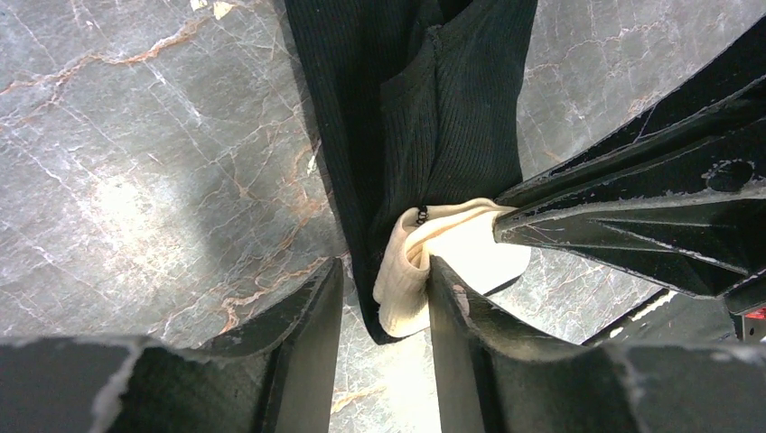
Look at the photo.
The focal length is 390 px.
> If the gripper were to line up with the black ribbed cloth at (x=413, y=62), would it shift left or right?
right
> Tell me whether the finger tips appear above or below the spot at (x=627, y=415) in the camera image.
above
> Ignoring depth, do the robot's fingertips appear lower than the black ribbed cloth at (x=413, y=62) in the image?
yes
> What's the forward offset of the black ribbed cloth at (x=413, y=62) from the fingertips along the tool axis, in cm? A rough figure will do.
5 cm
